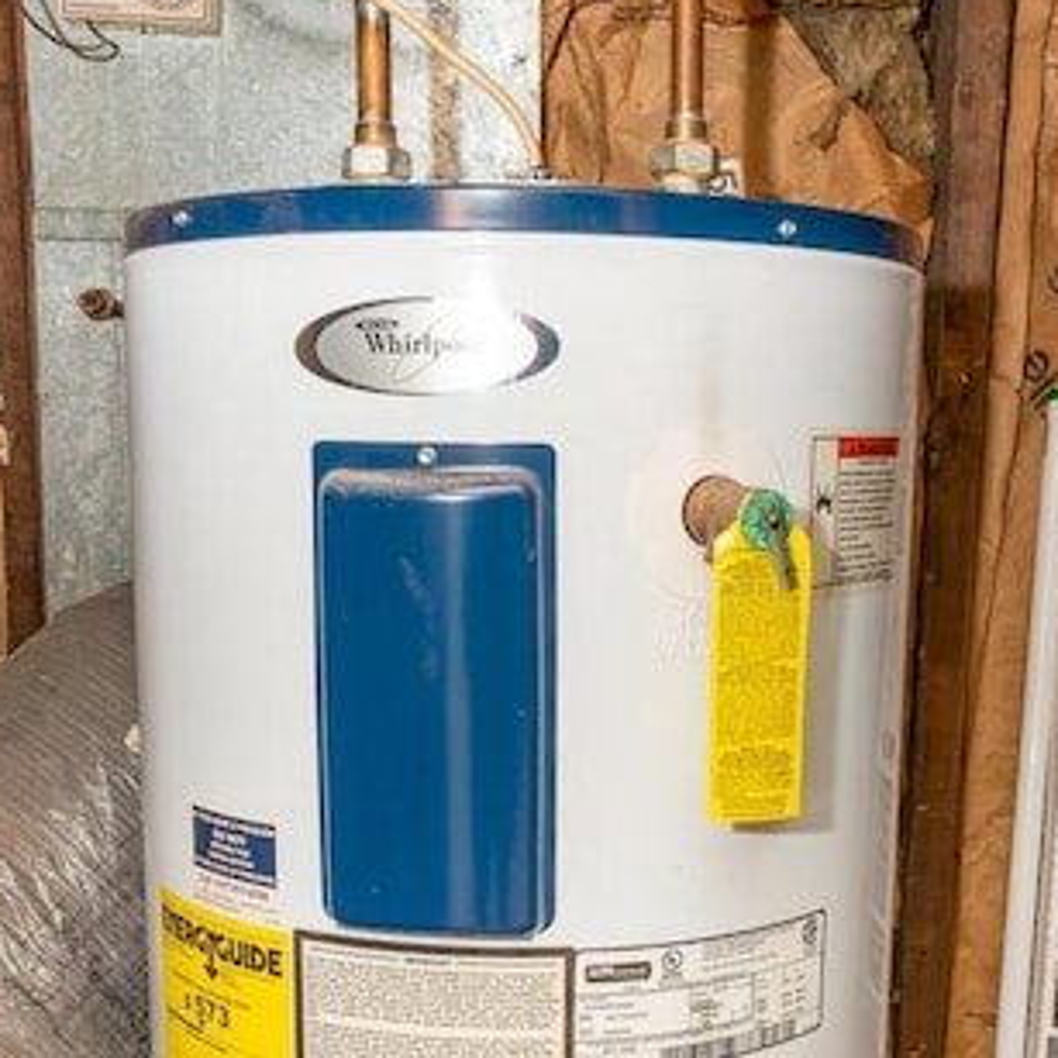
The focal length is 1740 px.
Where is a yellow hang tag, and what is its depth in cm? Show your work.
Location: (756, 677)
Endpoints: (749, 825), (763, 542)
Size in pixels = √((763 − 749)² + (825 − 542)²) = 283 px
True size ≈ 15.8 cm
Distance from the camera = focal length × true size / size in pixels = 1740 × 15.8 / 283 = 97.1 cm
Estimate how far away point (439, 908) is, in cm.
97.3
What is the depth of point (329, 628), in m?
0.970
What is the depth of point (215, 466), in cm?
100.4
